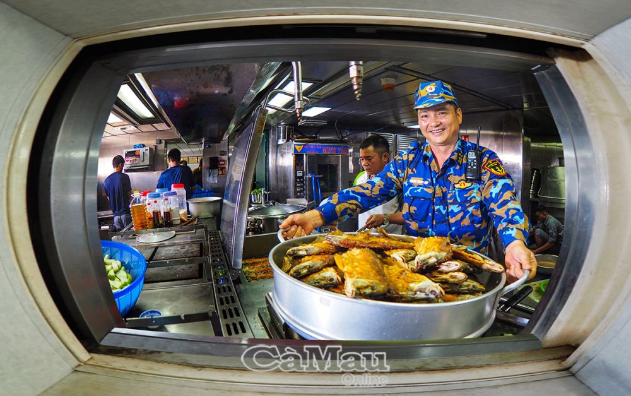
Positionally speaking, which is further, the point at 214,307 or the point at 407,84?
the point at 407,84

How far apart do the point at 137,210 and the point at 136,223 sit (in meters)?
0.20

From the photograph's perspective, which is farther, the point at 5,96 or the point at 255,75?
the point at 255,75

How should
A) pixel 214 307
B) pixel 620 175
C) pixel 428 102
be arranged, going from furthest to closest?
pixel 428 102 → pixel 214 307 → pixel 620 175

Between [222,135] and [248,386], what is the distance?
19.2 ft

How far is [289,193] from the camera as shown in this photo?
27.5ft

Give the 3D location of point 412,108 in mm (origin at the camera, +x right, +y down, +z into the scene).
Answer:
(2070, -1902, 5500)

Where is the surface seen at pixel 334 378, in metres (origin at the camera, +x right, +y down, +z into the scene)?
(0.05, 0.46, 0.66)

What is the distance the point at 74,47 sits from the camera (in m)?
0.67

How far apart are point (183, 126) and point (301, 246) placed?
408 cm

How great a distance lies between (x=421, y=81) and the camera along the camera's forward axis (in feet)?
12.0

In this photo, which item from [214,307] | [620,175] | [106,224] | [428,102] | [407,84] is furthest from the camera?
[106,224]

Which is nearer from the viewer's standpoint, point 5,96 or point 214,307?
point 5,96

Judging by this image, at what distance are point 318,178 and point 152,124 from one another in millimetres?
5161

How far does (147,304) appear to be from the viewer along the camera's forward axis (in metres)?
1.44

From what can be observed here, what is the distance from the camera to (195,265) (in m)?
2.07

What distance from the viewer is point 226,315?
4.24ft

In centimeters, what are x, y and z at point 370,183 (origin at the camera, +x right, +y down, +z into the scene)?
(47, -12, 220)

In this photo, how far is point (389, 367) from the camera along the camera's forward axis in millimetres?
688

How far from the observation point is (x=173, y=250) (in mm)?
2416

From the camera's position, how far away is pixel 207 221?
420 cm

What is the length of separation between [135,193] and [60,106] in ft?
12.5

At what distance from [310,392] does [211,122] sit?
415 cm
